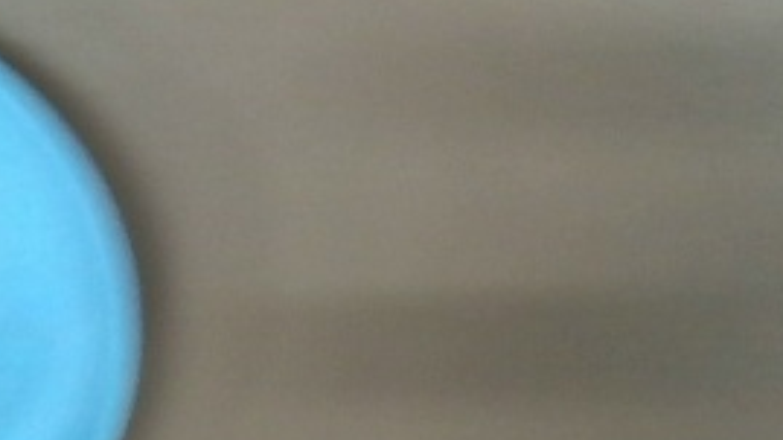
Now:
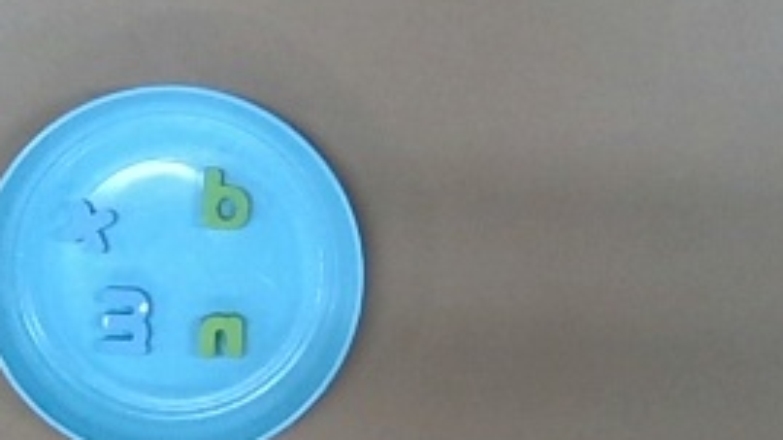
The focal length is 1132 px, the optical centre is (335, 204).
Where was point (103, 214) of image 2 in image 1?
out of view
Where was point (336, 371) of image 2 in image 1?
out of view
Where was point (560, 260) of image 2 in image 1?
[494, 244]
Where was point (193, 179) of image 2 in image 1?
out of view
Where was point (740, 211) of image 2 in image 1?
out of view
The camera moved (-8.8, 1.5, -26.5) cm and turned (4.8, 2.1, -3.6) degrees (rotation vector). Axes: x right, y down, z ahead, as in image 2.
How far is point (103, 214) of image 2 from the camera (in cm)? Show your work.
Same point in image 1: out of view, so can't triangulate
Depth by eye: about 59.7 cm
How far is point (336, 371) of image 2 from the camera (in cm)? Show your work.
Same point in image 1: out of view, so can't triangulate
Depth by eye: about 62.4 cm
